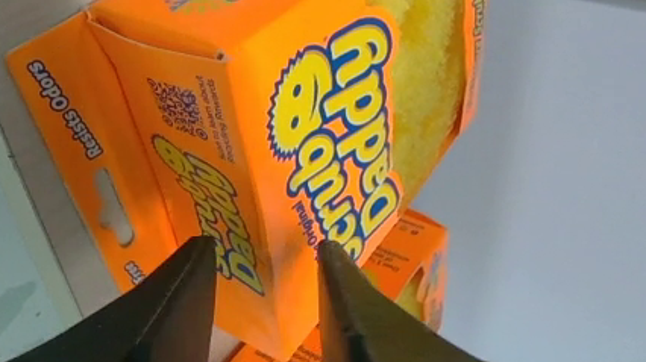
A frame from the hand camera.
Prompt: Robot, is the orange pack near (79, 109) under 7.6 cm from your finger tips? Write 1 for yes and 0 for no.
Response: 1

